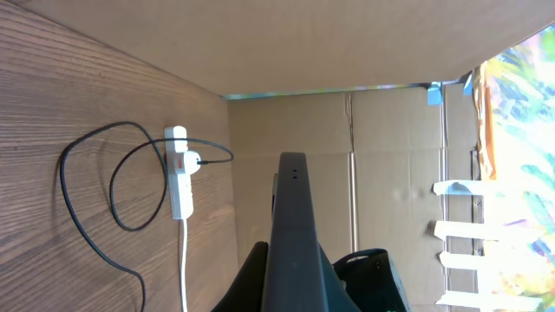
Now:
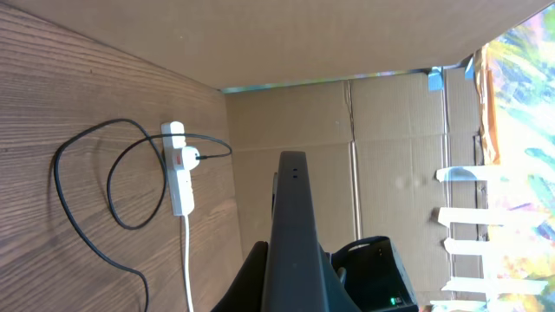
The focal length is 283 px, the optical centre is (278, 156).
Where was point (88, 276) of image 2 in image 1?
[86, 276]
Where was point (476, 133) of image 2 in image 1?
[473, 148]
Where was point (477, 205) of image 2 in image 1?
[473, 220]
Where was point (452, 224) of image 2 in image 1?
[448, 237]
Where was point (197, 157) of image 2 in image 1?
[198, 162]
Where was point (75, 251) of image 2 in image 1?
[75, 250]
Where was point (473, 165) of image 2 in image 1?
[470, 179]
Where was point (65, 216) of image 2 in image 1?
[68, 214]
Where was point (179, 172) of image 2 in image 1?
[179, 175]
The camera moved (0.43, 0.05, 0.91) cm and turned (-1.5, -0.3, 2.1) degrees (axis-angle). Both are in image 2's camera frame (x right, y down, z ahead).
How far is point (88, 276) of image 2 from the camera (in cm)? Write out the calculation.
Match in image 1: (86, 276)
Lens distortion: small
Corrected for the turn = (86, 276) rotated by (1.5, 0.3, -2.1) degrees = (95, 274)
Parallax in x = 95 − 88 = 7 px, too small to triangulate
Depth by eye ≈ 38.7 cm
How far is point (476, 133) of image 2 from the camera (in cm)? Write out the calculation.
Match in image 1: (473, 148)
Lens distortion: small
Corrected for the turn = (473, 148) rotated by (1.5, 0.3, -2.1) degrees = (475, 133)
Parallax in x = 475 − 476 = -1 px, too small to triangulate
Depth by eye ≈ 90.3 cm
